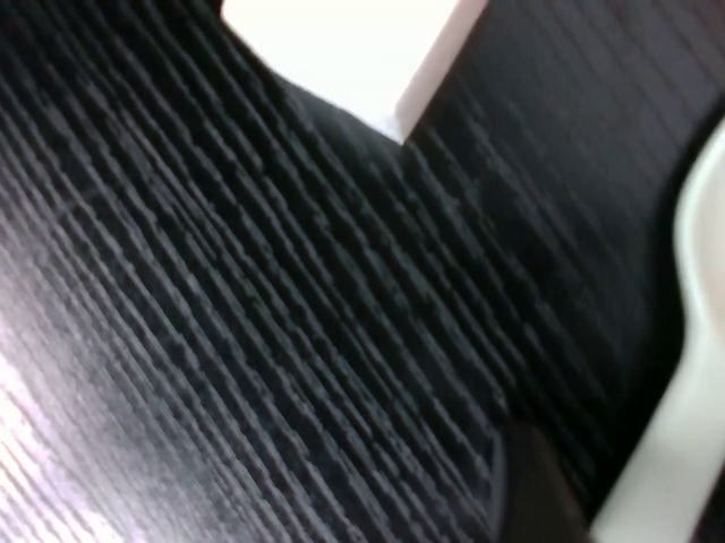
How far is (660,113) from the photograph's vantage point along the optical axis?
4.69 inches

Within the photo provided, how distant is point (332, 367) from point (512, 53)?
0.064m

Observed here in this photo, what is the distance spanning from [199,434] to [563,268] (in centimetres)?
7.3

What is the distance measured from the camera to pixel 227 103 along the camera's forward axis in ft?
0.403

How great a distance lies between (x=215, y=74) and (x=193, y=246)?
3.1cm

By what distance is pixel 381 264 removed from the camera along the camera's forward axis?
124 millimetres

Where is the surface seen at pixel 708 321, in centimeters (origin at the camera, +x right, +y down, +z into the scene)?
(6.0, 0.6, 12.0)

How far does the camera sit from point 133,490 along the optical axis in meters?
0.130

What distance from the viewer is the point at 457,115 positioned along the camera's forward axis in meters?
0.121

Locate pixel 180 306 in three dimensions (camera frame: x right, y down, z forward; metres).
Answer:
(-0.033, 0.004, 0.127)

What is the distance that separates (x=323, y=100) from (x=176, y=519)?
0.082 meters

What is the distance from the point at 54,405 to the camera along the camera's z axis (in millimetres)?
129

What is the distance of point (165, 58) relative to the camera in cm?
12.3

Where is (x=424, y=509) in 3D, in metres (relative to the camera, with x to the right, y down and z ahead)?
(0.012, 0.041, 0.128)

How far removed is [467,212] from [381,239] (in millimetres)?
16

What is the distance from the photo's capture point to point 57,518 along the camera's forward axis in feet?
0.431

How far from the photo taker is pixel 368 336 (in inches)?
4.94

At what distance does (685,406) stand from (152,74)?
0.111 metres
